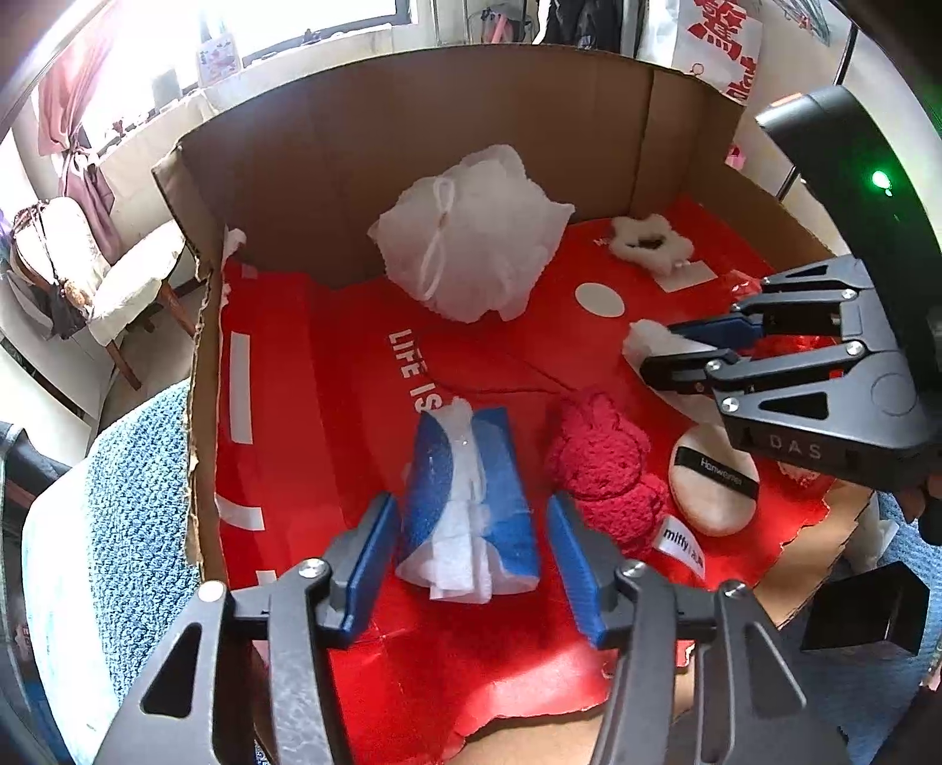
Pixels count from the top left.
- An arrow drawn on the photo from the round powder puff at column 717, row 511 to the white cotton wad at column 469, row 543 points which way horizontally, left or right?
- Left
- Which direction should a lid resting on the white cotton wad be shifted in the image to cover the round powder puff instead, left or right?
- Right
